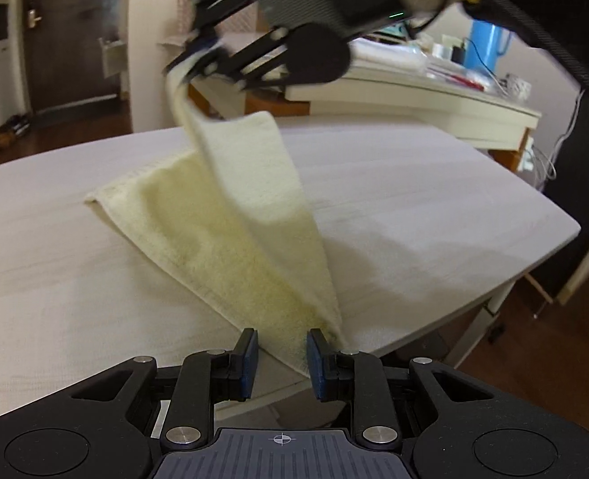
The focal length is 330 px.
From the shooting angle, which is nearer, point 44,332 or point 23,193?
point 44,332

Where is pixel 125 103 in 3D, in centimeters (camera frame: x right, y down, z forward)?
(-146.1, -121.3, 249.6)

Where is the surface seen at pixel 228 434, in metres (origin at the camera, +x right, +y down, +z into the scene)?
(-0.013, 0.039, 0.058)

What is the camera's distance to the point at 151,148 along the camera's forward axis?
358 millimetres

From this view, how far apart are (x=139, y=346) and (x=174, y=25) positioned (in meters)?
1.864

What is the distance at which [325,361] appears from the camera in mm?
106

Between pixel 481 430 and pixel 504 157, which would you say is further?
pixel 504 157

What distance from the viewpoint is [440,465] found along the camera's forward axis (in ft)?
0.149

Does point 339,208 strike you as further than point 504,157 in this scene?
No

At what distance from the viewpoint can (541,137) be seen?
37.98 inches

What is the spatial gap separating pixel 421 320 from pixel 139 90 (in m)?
1.934

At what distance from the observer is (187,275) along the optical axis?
0.666ft

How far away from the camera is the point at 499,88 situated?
819 millimetres

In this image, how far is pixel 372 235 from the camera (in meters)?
0.264

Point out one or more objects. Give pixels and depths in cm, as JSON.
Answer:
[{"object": "pale yellow towel", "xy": [231, 231], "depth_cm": 23.8}, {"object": "worktop", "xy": [21, 249], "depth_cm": 20.0}]

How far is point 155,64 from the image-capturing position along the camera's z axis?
1.556 metres

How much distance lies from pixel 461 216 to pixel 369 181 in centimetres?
10.4
